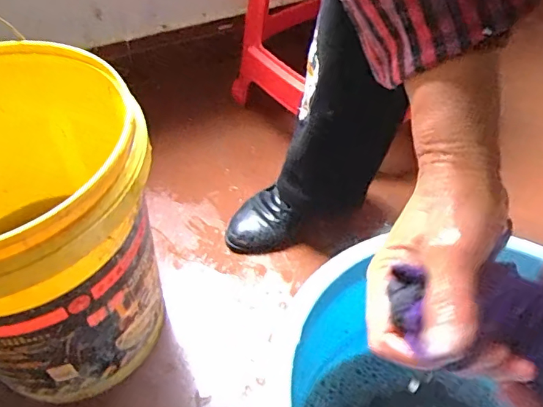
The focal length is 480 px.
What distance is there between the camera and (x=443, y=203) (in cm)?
29.2

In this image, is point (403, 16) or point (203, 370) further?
point (203, 370)

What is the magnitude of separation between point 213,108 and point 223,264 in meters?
0.392

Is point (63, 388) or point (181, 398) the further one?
point (181, 398)

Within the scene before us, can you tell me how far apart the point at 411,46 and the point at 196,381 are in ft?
1.717

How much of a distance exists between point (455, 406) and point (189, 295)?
15.16 inches

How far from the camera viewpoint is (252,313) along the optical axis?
72.8 cm

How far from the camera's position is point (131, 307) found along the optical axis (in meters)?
0.558

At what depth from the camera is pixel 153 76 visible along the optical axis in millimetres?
1026

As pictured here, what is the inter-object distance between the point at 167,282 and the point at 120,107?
0.280 metres

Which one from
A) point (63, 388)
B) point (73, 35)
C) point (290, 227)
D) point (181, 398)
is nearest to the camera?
point (63, 388)

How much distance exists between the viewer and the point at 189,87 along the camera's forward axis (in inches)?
41.45

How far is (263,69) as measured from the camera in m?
1.029

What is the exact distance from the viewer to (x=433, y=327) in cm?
26.1

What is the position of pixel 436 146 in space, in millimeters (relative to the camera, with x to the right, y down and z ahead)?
(99, -35, 311)

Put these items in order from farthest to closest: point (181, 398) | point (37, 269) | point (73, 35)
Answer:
point (73, 35) → point (181, 398) → point (37, 269)

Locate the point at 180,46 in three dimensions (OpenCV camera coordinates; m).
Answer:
(-0.200, -0.339, 1.032)

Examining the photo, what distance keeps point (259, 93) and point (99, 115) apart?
1.524 feet

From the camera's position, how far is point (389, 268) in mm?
300

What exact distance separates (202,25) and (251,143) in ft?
0.937

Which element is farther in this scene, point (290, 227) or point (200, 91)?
point (200, 91)

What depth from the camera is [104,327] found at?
1.737 ft

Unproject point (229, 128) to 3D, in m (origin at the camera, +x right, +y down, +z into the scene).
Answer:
(-0.091, -0.157, 1.001)
